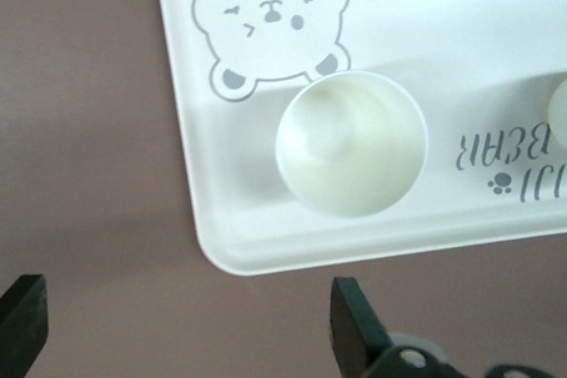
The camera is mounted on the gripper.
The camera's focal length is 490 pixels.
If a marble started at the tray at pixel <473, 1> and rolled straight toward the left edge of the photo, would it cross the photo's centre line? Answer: yes
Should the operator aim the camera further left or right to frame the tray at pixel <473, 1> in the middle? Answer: right
